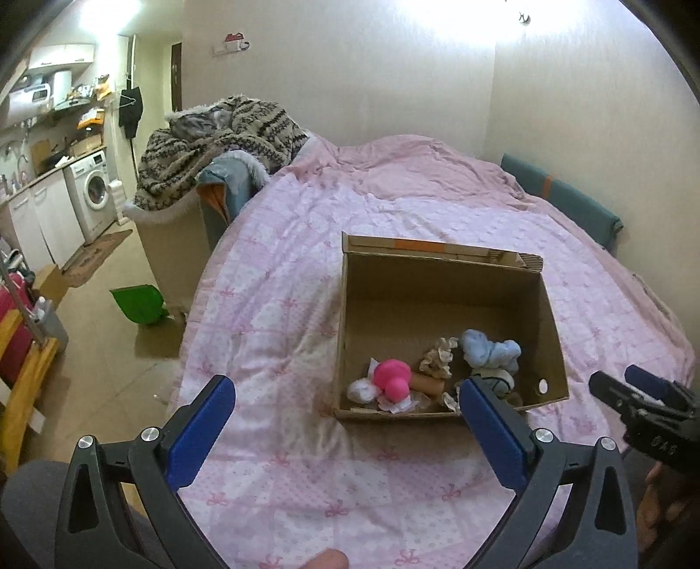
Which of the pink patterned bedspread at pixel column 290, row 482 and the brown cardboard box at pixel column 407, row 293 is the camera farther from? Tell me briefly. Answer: Looks like the brown cardboard box.
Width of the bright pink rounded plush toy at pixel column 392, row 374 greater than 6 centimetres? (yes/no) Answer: No.
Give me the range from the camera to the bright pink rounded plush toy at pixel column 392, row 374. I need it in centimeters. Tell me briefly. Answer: It's 30.6 centimetres away.
